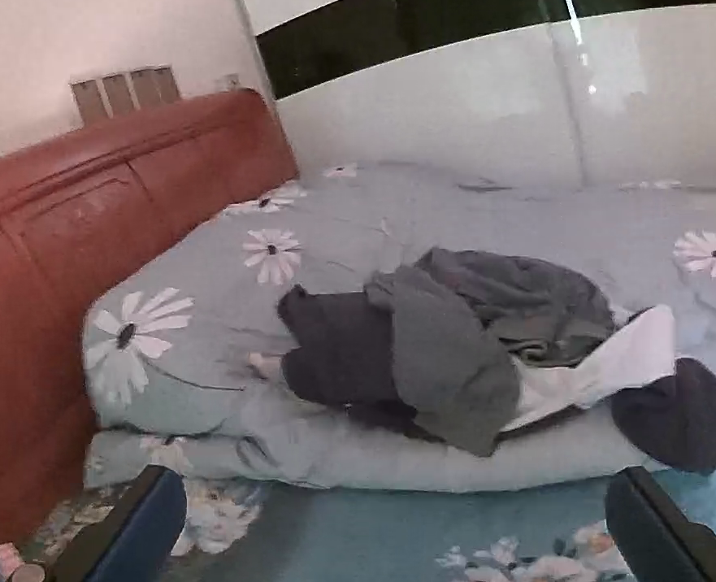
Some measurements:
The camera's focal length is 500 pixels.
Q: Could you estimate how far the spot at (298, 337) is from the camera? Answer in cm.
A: 63.1 cm
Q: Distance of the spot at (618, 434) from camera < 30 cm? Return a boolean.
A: false
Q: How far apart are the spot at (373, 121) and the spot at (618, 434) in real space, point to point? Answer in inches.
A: 54.2 in
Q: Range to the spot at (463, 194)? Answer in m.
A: 1.380 m
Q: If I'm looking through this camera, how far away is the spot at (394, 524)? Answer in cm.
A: 52.2 cm
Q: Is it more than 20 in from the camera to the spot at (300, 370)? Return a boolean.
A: true
